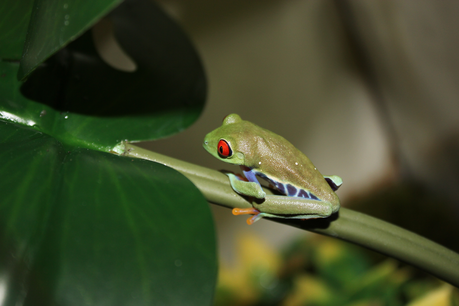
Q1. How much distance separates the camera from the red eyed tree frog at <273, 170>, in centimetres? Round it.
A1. Roughly 13 centimetres from the viewpoint.

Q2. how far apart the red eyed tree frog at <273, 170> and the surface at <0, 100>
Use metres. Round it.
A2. Estimated: 0.08 metres.

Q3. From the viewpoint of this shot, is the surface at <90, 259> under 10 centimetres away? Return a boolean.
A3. True

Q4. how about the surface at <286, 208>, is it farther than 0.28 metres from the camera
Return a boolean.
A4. False

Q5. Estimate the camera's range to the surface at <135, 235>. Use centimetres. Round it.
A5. That's 7 centimetres.

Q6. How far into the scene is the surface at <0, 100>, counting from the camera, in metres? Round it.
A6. Close to 0.10 metres.

